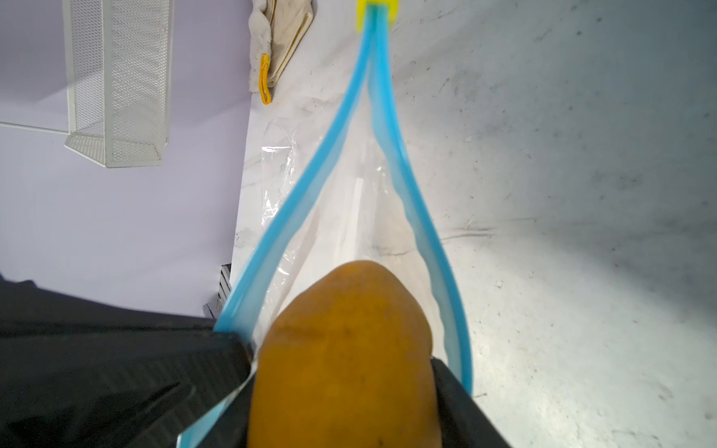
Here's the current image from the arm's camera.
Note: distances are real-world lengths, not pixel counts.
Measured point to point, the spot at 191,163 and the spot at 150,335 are 20.1 inches apart.
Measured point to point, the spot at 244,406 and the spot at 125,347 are 1.3 inches apart.
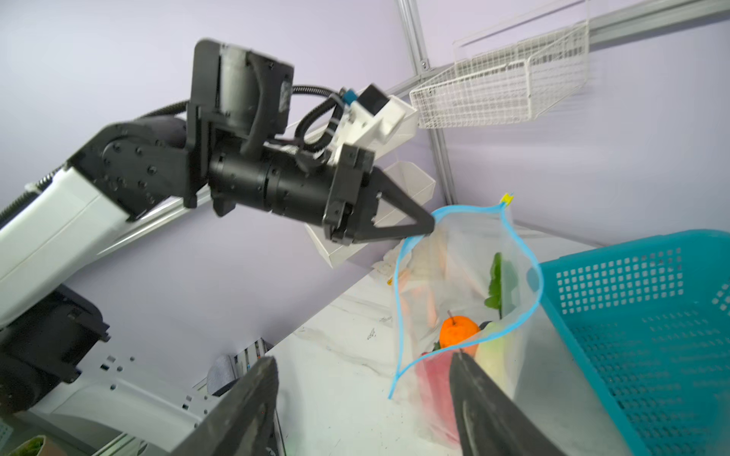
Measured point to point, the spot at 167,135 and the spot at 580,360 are 18.8 inches apart.
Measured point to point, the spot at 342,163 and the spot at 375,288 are 21.4 inches apart.
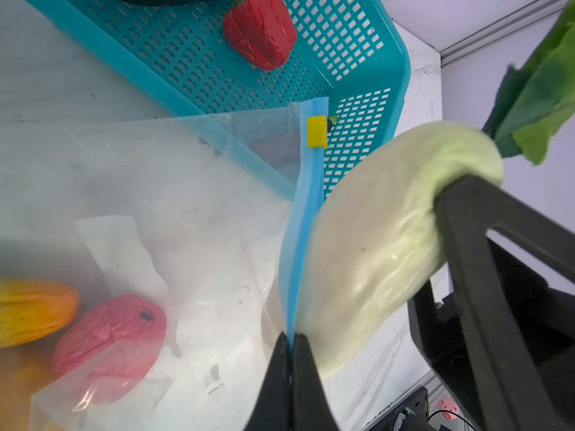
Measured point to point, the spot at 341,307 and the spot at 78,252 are 9.3 inches apart.
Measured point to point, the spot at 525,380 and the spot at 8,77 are 13.4 inches apart.
